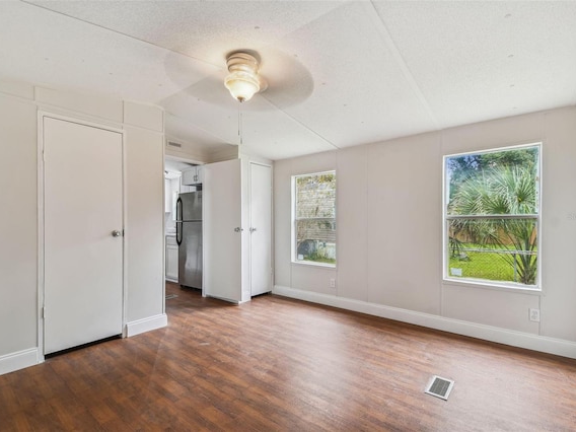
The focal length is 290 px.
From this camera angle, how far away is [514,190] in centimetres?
304

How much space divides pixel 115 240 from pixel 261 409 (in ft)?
7.28

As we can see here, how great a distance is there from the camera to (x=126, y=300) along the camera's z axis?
123 inches

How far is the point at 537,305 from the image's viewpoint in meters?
2.87

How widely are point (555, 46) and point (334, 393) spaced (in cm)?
276

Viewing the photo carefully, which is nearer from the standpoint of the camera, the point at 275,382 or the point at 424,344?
the point at 275,382

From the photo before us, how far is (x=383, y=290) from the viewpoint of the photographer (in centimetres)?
384

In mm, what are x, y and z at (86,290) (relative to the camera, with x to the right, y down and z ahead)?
(-1990, 734, 2837)

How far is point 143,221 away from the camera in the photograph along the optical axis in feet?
10.7

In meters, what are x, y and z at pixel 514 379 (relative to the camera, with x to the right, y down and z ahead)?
(1.75, 1.27, 2.35)

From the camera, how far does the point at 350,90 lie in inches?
105

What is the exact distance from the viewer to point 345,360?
2640mm

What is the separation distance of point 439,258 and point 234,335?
2.46 meters

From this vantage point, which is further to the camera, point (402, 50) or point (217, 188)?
point (217, 188)

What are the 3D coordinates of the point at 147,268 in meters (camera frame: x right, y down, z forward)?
(-1.61, 0.59, 3.30)

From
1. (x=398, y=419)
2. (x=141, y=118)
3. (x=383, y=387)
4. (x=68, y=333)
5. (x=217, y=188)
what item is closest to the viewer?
(x=398, y=419)

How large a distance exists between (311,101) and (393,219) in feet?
5.93

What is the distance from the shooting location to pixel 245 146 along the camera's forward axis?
443 cm

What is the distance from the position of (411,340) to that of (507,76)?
8.25 feet

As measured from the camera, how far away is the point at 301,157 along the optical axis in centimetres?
470

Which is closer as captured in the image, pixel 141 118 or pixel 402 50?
pixel 402 50

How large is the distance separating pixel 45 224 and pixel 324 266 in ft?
11.1

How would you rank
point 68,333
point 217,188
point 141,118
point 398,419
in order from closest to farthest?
point 398,419 < point 68,333 < point 141,118 < point 217,188
